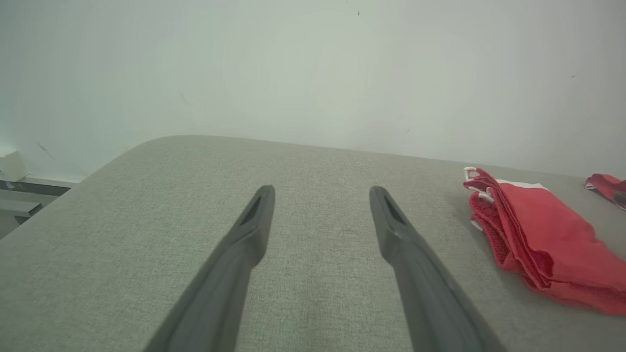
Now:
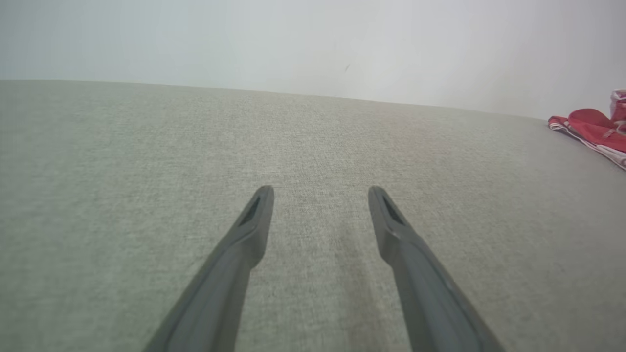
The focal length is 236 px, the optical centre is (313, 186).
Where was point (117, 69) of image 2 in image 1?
[253, 126]
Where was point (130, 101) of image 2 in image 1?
[285, 156]
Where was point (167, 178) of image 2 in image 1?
[319, 198]
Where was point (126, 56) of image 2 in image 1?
[260, 119]
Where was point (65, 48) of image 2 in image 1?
[225, 112]
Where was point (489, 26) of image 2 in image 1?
[536, 98]
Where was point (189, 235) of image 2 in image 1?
[335, 223]
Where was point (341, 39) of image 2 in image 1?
[406, 110]
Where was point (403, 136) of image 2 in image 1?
[444, 187]
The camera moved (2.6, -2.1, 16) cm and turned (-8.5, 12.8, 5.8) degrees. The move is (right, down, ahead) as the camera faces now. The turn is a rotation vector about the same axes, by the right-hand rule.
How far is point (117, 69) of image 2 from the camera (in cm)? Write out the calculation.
Match in image 1: (253, 126)
Lens distortion: too large to triangulate
Estimated depth ≈ 39.2 cm
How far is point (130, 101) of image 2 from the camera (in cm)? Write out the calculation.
Match in image 1: (285, 156)
Lens distortion: too large to triangulate
Estimated depth ≈ 21.0 cm
